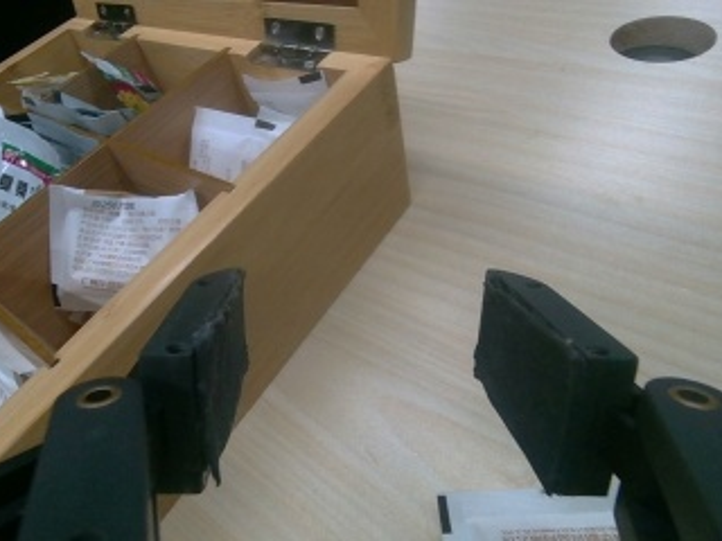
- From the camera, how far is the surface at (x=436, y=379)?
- 18.1 centimetres
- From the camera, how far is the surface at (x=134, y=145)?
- 19.0 centimetres
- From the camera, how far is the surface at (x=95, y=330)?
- 12.3 centimetres
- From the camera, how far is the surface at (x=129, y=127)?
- 18.6 centimetres
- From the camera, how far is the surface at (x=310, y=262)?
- 18.3 centimetres
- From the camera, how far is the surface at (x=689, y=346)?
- 17.5 centimetres
